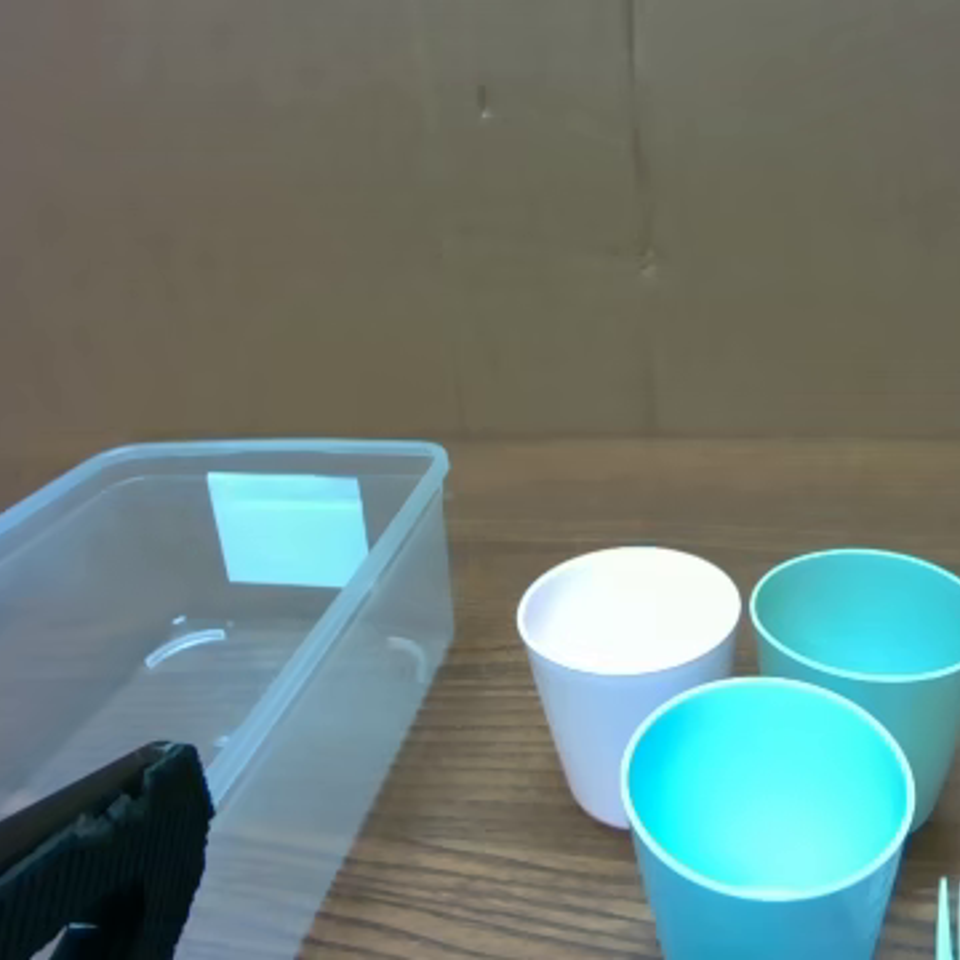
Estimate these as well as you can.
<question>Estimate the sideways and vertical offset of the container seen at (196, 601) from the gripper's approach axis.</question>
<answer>Left by 21.9 cm / down by 17.8 cm.</answer>
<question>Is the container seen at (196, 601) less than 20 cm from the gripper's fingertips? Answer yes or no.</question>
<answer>No.</answer>
